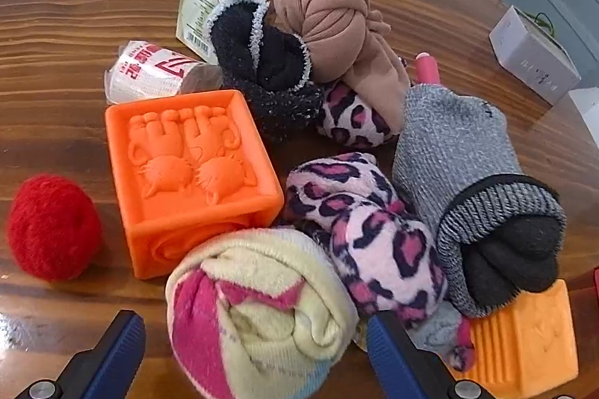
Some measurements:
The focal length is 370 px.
- Counting sideways only, which of the red pompom seen at (54, 230) or the rubbery orange cube seen at (525, 347) sits farther from the left side of the frame?
1: the rubbery orange cube
2: the red pompom
- 1
- Does the red pompom seen at (54, 230) come before or after the image centre in a left-to-right scan?
1: before
2: after
- 1
- Picture this frame reflected across its horizontal center line. On which side of the orange embossed cube seen at (194, 176), right or left, does the rubbery orange cube seen at (525, 347) land?
1: right
2: left
- 1
- Would the orange embossed cube seen at (194, 176) be left of centre in a horizontally flipped copy of this image?
1: no
2: yes
- 1
